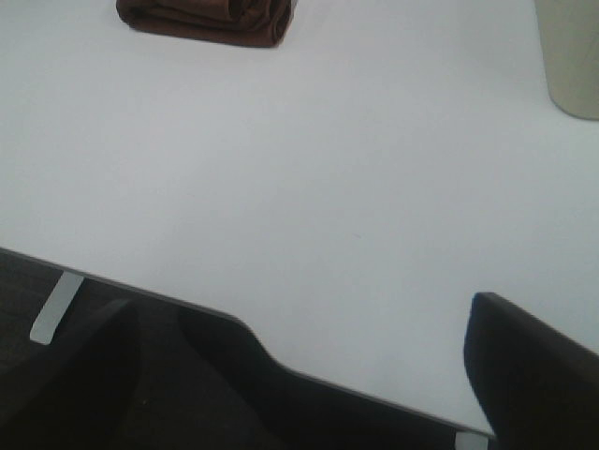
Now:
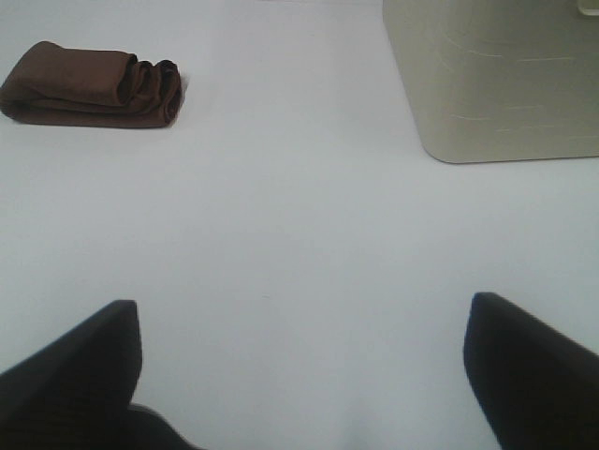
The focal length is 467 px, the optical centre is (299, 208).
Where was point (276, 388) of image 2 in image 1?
[355, 325]
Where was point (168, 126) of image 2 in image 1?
[274, 46]
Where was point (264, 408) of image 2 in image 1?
[342, 341]
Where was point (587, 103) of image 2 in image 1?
out of view
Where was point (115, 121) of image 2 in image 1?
[224, 36]
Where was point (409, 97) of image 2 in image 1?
[543, 36]
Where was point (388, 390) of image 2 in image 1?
hidden
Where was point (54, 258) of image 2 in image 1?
[161, 169]
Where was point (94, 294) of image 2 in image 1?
[194, 208]
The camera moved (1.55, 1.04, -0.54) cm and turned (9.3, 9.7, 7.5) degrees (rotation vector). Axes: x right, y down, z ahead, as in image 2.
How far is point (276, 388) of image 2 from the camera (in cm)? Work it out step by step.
Match in image 1: (355, 325)
Lens distortion: small
With the camera's turn undone = (355, 325) rotated by (-9.3, -9.7, -7.5) degrees = (297, 405)
Parallax in x = 297 − 276 = 21 px
Pixels from centre = 297 − 299 = -2 px
Depth = (focal length × move right − pixels from centre × move ahead) ÷ parallax = (467 × 1.55 − (-2) × (-0.54)) ÷ 21 = (723.85 − 1.08) ÷ 21 = 722.77 ÷ 21 = 34.4 cm
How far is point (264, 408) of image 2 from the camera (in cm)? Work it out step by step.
Match in image 1: (342, 341)
Lens distortion: small
With the camera's turn undone = (342, 341) rotated by (-9.3, -9.7, -7.5) degrees = (286, 425)
Parallax in x = 286 − 264 = 22 px
Pixels from centre = 286 − 299 = -13 px
Depth = (focal length × move right − pixels from centre × move ahead) ÷ parallax = (467 × 1.55 − (-13) × (-0.54)) ÷ 22 = (723.85 − 7.02) ÷ 22 = 716.83 ÷ 22 = 32.6 cm
